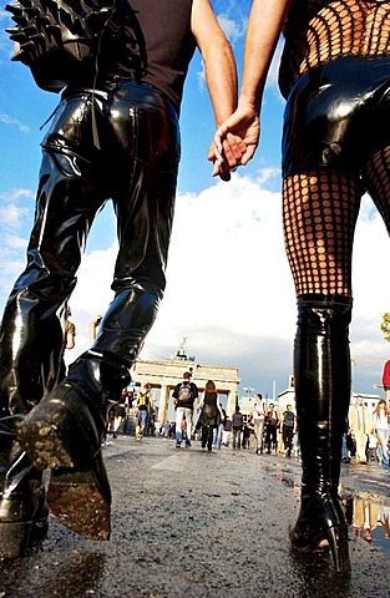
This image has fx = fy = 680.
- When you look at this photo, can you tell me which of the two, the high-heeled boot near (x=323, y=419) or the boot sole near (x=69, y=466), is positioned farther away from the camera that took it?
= high-heeled boot
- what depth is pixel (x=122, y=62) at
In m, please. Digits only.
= 1.58
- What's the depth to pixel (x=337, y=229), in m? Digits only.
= 1.59
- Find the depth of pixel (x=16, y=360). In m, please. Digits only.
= 1.37
